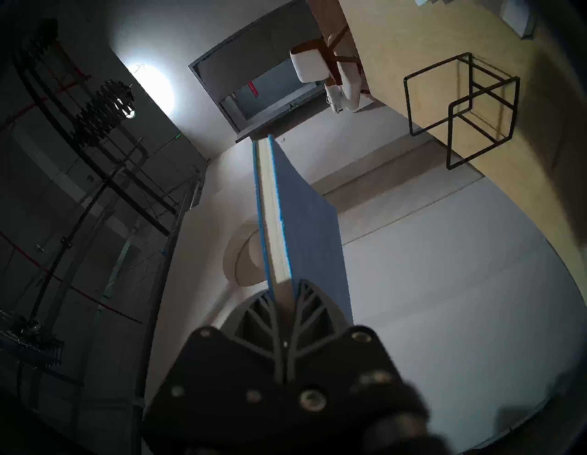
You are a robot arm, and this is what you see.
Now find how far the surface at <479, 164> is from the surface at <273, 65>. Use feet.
approximately 13.0 ft
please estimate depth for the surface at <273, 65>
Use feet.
approximately 11.2 ft
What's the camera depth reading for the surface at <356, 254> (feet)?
approximately 4.6 ft
